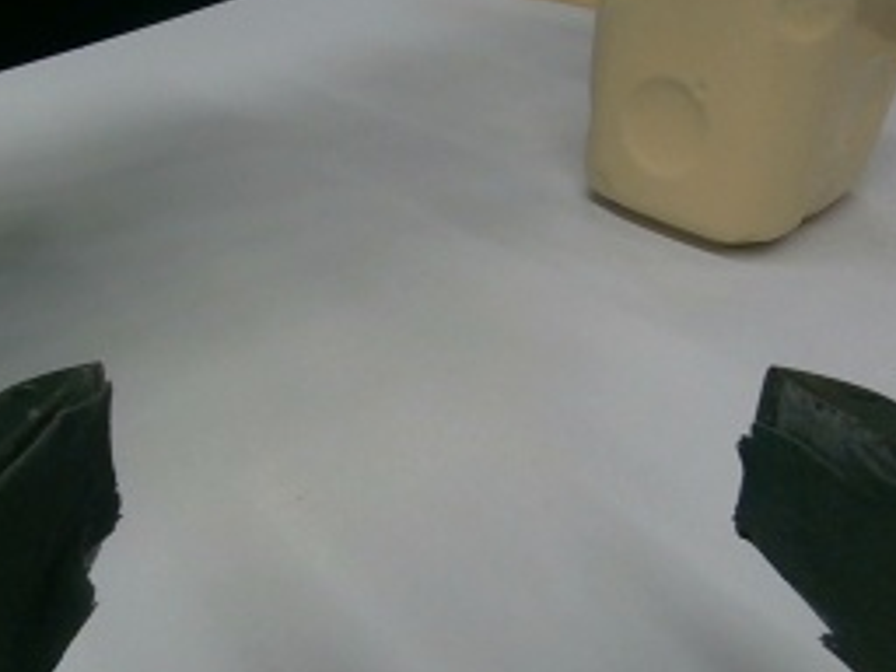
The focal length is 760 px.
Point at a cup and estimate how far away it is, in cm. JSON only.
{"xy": [754, 33], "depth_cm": 21.7}
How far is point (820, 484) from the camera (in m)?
0.081
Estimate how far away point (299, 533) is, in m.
0.197
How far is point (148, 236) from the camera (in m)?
0.325
